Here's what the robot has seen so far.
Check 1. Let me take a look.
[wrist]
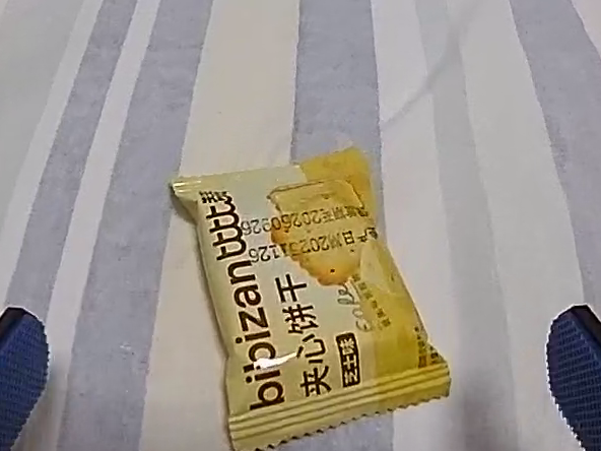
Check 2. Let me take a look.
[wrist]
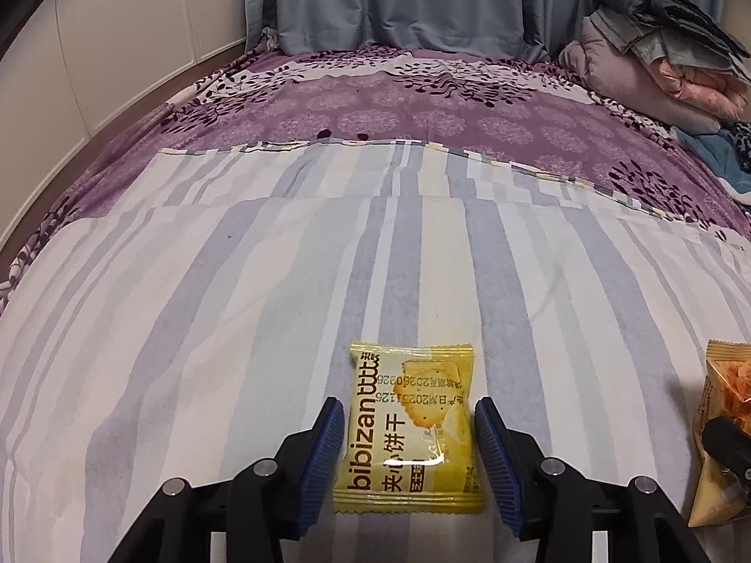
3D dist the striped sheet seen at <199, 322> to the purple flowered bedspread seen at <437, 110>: 510 millimetres
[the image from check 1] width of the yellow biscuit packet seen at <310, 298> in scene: 45 millimetres
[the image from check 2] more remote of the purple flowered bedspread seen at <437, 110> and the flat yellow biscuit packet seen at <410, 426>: the purple flowered bedspread
